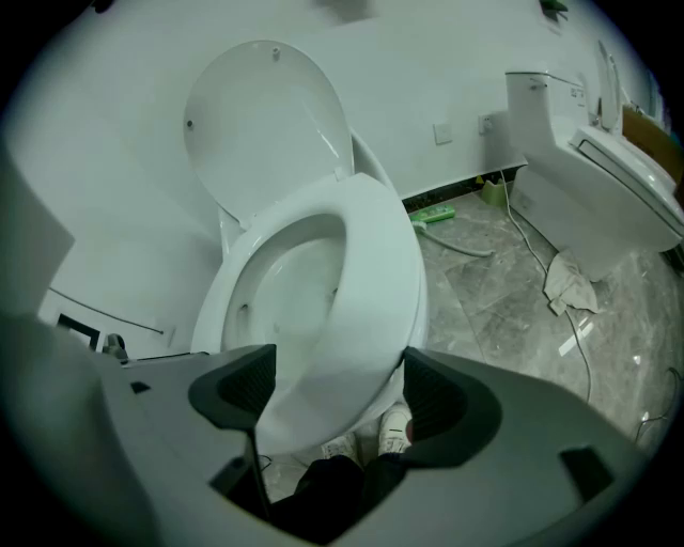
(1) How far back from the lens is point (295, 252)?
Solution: 392 millimeters
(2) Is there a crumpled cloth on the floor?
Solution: Yes, there is.
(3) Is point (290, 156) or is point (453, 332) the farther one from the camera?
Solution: point (453, 332)
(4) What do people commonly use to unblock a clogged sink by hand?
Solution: A plunger
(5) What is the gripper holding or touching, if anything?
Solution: Its open jaws are on either side of the white toilet seat, but it doesn't clearly have a grip on it.
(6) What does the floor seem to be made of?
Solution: Grey stone or stone-look tiles
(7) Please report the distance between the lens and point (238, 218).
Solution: 362 millimeters
